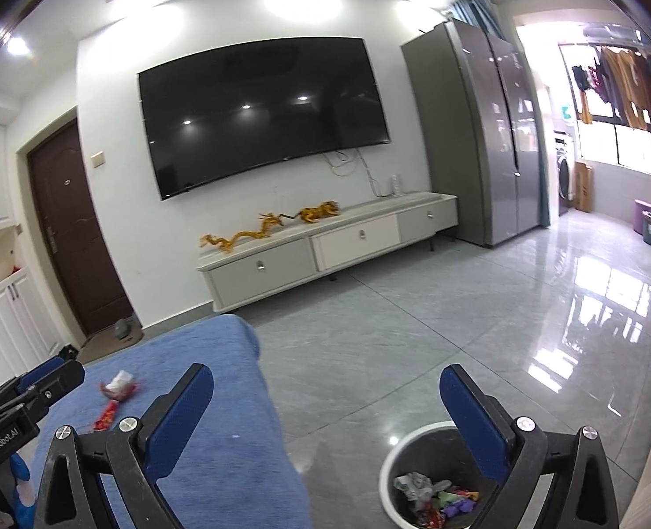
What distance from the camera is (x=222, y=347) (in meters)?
0.48

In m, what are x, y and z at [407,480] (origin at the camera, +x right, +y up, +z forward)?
(0.170, -0.436, 0.404)

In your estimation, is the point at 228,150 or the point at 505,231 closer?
the point at 228,150

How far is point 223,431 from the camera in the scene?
294mm

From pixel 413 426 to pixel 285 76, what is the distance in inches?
74.20

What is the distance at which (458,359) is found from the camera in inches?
35.45

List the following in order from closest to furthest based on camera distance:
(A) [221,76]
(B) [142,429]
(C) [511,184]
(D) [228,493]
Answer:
(B) [142,429], (D) [228,493], (A) [221,76], (C) [511,184]

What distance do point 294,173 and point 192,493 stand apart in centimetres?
168.6

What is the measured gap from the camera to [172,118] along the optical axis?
1.21 meters

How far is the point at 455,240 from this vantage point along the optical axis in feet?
6.67

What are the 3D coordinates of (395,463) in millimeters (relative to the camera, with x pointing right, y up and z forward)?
(129, -361, 386)

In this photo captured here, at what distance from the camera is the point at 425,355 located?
97.2 centimetres

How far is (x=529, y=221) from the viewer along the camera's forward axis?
1.84 m

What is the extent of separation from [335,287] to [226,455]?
144.6 centimetres

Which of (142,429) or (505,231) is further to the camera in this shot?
(505,231)

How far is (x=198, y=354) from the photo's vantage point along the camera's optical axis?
476 millimetres

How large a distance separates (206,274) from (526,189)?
241.5 cm

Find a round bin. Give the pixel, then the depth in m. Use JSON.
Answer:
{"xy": [385, 467], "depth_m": 0.373}
